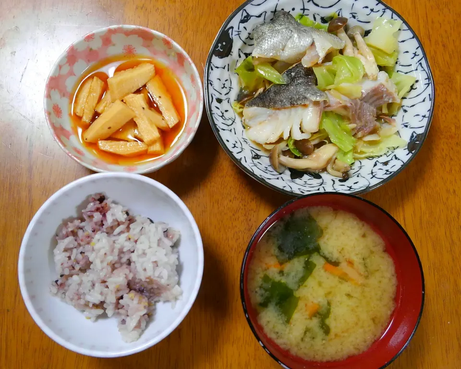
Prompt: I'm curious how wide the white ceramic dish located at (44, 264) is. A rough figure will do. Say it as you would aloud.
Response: Five inches.

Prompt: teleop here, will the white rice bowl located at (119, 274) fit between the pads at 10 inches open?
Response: Yep.

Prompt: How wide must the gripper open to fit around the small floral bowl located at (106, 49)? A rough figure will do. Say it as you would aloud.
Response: Four inches.

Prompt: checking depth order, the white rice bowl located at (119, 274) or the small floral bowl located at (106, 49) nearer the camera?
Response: The white rice bowl.

